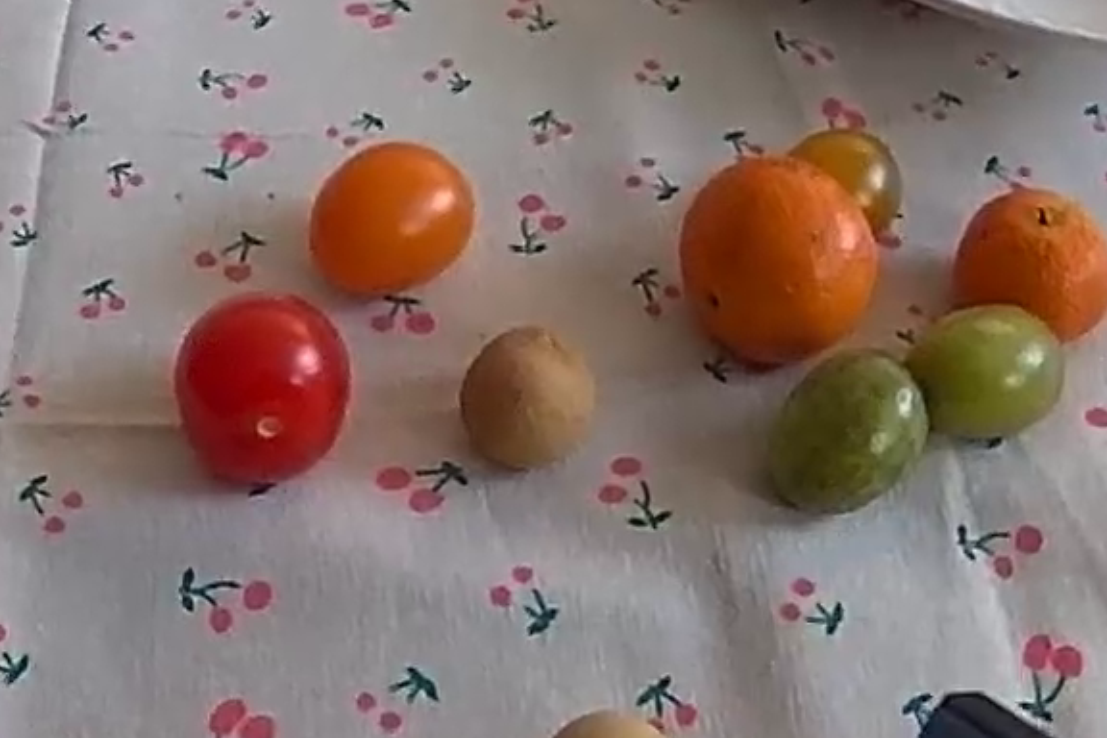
(1) If this photo were printed on clear film and viewed from the front, would the red tomato at pixel (260,379) be on the right or left of the small brown round fruit at pixel (527,396)?
Solution: Left.
(2) If the wrist camera were rolled a full turn about its viewing axis before the shot, which side of the red tomato at pixel (260,379) would the small brown round fruit at pixel (527,396) appear on, right or left?
Solution: Right.
